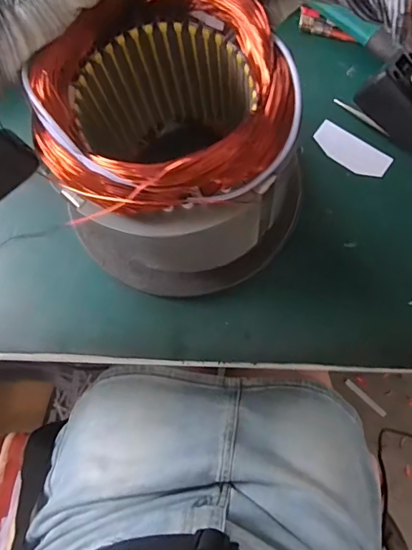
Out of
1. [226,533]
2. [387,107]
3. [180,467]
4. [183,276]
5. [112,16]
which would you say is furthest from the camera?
[180,467]

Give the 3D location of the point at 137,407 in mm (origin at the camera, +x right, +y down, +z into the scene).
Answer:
(-75, 146, 531)

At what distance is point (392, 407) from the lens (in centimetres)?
101.1

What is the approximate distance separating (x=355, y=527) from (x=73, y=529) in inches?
10.95

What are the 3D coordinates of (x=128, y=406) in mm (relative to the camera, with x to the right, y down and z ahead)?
(-86, 146, 536)

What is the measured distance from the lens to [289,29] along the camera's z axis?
0.424 metres

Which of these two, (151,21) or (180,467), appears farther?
(180,467)

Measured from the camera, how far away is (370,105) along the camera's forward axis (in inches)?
9.01

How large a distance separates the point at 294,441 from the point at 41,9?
449 mm

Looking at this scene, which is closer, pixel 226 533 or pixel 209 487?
pixel 226 533

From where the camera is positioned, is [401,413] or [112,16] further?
[401,413]

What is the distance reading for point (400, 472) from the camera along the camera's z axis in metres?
0.990

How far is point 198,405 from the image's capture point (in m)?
0.528

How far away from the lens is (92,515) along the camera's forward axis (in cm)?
47.6

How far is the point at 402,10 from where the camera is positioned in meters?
0.168

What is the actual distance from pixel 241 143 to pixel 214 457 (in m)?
0.360

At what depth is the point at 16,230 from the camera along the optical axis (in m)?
0.408

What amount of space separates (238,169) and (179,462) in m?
0.354

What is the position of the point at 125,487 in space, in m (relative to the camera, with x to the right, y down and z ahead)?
(-0.079, 0.211, 0.483)

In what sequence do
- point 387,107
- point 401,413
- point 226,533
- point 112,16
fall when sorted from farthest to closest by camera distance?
point 401,413 → point 226,533 → point 112,16 → point 387,107

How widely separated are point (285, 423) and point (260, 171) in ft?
1.155

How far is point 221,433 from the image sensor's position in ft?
1.644

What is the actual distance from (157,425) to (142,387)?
1.92 inches
